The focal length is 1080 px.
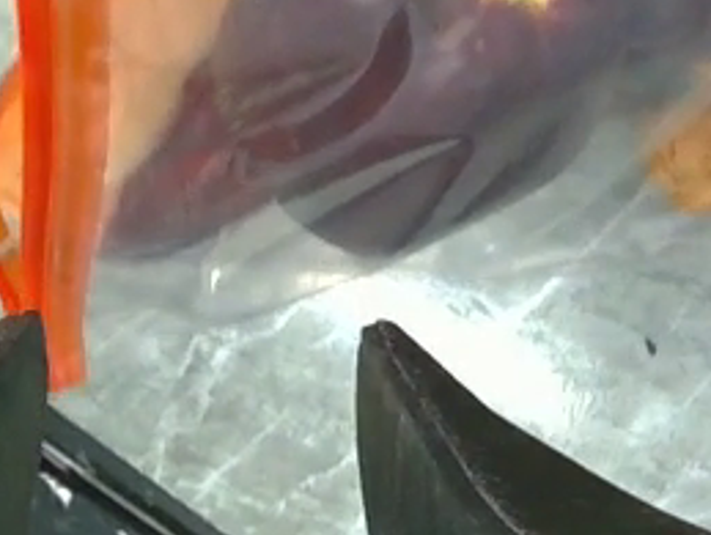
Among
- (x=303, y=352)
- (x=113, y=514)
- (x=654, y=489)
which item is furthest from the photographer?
(x=113, y=514)

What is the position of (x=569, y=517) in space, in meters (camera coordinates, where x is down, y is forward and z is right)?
(0.019, 0.085, 0.016)

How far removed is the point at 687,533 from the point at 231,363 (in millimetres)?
340

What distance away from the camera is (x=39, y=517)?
1.502 ft

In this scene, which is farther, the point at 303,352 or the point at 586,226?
the point at 303,352

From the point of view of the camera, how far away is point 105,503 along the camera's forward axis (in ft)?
1.456

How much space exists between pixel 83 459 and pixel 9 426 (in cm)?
34.2

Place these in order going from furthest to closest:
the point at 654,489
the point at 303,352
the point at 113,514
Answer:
the point at 113,514, the point at 303,352, the point at 654,489

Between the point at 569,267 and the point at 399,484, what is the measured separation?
0.258 metres

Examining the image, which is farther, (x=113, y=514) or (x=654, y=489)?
(x=113, y=514)

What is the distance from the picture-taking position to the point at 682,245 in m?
0.344

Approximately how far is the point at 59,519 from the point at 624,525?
16.06 inches

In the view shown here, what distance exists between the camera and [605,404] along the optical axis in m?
0.356

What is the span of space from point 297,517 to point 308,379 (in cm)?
5.2

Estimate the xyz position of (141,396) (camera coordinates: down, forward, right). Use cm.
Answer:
(5.2, 43.4, -8.7)

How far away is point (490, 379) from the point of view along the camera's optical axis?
0.372 m

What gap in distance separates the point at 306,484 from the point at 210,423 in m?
0.046

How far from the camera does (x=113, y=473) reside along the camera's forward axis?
443 millimetres

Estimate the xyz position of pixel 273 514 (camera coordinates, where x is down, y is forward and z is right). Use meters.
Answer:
(0.093, 0.411, -0.032)

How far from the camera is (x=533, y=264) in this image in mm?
364

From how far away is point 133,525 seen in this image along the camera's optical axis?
43.9 cm

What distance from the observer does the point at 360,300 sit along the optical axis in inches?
15.37
